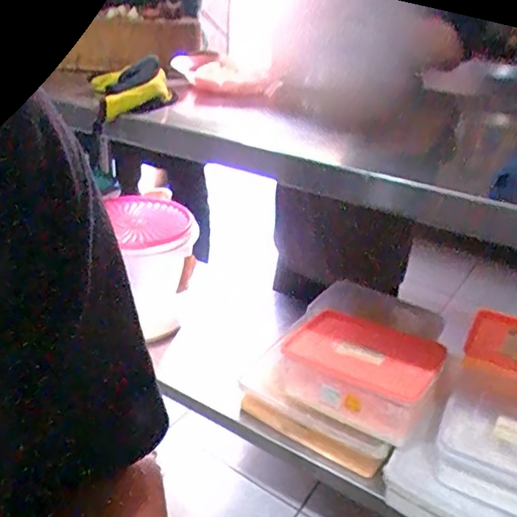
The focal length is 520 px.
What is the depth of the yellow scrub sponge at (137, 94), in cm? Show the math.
Edges: (95, 122), (174, 94)
Real span ≈ 12.1 cm
Span in the image = √((174 - 95)² + (122 - 94)²) = 84 px
Distance = focal length × real span / span in the image = 520 × 12.1 / 84 = 74.9 cm
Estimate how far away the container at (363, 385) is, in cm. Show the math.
Edges: (282, 342), (430, 398)
Real span ≈ 27.1 cm
Span in the image = √((430 - 282)² + (398 - 342)²) = 158 px
Distance = focal length × real span / span in the image = 520 × 27.1 / 158 = 89.2 cm
